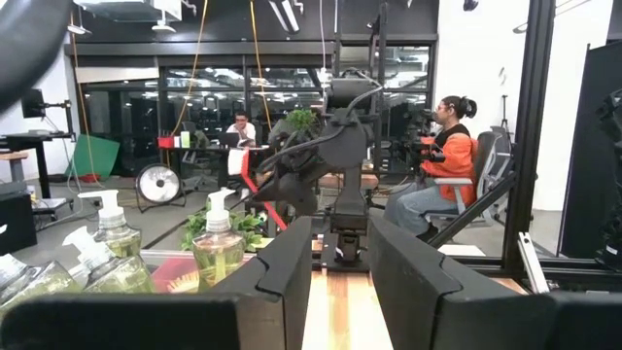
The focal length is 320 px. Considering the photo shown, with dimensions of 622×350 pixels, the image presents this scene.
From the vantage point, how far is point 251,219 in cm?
68.4

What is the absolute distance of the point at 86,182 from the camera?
193.41 inches

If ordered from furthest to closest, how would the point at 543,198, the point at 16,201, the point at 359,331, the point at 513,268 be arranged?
the point at 543,198 > the point at 16,201 > the point at 513,268 > the point at 359,331

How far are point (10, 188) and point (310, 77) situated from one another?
366.3 centimetres

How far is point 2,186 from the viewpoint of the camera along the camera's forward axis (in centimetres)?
288.3

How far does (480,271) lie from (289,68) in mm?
4422

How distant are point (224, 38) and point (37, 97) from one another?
7.864ft

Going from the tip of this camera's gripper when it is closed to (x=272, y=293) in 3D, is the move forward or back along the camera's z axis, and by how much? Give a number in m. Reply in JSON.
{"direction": "back", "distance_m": 0.051}

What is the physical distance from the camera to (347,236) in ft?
2.35

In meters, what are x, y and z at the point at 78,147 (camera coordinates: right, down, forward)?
(-3.666, -0.480, 4.855)

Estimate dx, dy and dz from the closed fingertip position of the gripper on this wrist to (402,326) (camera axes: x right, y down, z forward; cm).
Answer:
(1.1, 1.7, -3.4)

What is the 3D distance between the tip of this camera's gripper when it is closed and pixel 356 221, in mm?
596

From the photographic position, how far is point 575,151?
2.25 meters

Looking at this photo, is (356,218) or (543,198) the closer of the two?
(356,218)

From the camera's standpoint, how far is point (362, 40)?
14.525 ft

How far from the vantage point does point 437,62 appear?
422.6 centimetres

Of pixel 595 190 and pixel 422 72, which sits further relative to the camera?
pixel 422 72

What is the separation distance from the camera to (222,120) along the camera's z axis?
15.787ft

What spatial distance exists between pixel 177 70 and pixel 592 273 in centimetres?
519.4

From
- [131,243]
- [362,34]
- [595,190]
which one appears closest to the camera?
[131,243]

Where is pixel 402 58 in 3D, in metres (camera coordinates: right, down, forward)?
(1.310, -1.741, 4.577)

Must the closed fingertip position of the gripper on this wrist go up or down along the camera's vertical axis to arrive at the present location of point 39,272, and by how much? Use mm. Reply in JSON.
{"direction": "down", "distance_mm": 73}

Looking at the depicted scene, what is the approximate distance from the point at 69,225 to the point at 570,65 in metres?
5.76

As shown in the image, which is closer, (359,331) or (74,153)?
(359,331)

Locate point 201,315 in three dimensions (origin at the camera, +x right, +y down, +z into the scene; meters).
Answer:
(-0.012, 0.015, 0.034)

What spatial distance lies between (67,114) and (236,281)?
4.55 m

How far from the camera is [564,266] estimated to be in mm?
698
